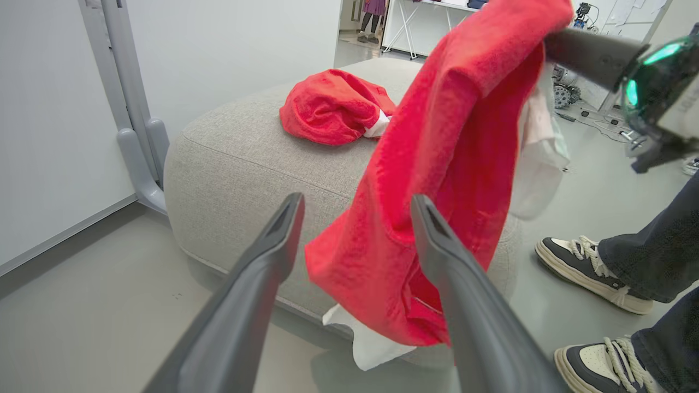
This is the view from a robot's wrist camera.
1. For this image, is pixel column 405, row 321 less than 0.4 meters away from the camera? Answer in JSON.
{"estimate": true}
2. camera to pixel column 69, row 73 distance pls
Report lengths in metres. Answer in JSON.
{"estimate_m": 0.431}
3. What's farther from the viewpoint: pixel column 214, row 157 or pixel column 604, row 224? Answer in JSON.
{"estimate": "pixel column 604, row 224"}
